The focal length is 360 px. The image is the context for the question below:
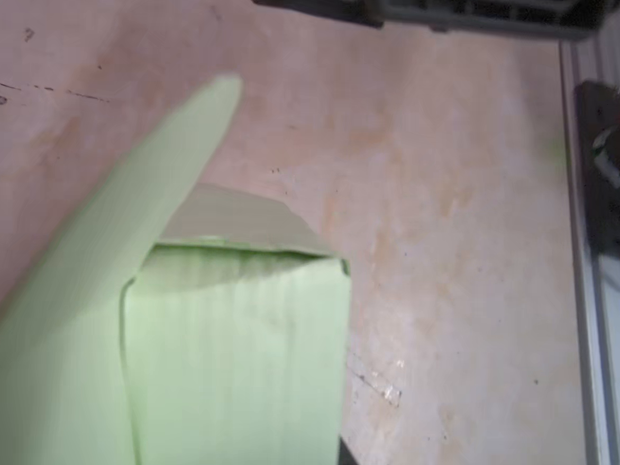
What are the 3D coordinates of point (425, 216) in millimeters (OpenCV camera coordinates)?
(102, -14, 362)

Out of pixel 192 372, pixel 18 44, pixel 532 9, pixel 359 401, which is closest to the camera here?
pixel 192 372

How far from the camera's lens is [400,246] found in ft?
1.126

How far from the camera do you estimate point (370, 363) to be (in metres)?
0.297

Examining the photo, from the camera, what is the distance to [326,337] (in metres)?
0.063

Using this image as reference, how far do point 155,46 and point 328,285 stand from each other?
378mm

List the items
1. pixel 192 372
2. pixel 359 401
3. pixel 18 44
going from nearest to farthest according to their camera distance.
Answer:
pixel 192 372, pixel 359 401, pixel 18 44

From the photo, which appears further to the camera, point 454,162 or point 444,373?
point 454,162

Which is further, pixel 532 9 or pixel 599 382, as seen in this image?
pixel 599 382

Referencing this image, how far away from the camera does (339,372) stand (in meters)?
0.065

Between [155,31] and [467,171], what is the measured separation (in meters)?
0.344

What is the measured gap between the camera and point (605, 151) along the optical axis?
0.415m

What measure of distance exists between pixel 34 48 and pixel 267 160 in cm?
25.2

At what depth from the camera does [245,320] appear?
0.057 m

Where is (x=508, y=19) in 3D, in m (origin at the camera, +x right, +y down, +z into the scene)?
(0.055, -0.057, 0.118)

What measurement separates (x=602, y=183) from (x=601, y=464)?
242 millimetres

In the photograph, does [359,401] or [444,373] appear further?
[444,373]

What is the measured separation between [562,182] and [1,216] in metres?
0.528

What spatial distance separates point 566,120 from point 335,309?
0.494 meters

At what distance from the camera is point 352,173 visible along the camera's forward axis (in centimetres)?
35.7

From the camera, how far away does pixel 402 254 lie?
0.341 metres

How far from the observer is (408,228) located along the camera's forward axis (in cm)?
35.2

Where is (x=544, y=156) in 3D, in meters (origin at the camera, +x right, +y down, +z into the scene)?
(0.235, -0.073, 0.429)
